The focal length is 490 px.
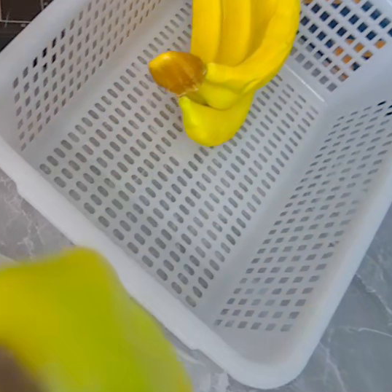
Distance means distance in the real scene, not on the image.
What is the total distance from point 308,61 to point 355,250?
0.754 ft

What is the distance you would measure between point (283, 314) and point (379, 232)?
0.217 meters

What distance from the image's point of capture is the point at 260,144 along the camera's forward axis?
1.657 feet

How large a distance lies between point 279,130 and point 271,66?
0.122 meters

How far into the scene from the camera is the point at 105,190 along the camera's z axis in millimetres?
417

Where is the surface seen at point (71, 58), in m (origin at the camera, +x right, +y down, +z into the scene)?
(-0.100, -0.100, 0.379)

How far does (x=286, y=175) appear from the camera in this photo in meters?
0.506

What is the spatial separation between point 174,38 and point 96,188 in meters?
0.174

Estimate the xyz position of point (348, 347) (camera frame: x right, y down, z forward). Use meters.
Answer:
(0.132, 0.130, 0.476)

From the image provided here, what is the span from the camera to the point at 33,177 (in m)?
0.286

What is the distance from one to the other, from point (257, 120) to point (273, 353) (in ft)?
0.813

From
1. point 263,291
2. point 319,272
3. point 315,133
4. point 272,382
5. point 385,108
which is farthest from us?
point 315,133

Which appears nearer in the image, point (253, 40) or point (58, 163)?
point (58, 163)

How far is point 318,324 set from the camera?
339 mm

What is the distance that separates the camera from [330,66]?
1.740 feet

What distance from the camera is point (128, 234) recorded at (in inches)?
16.22

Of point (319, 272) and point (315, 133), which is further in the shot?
point (315, 133)

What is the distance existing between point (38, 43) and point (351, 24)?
1.006ft

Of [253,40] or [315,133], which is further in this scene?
[315,133]

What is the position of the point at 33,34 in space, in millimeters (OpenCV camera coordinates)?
(-110, -100, 318)

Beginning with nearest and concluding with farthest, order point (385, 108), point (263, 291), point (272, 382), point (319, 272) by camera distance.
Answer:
1. point (272, 382)
2. point (319, 272)
3. point (263, 291)
4. point (385, 108)

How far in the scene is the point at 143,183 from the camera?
43.4 cm

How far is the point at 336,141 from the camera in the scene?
0.506 meters
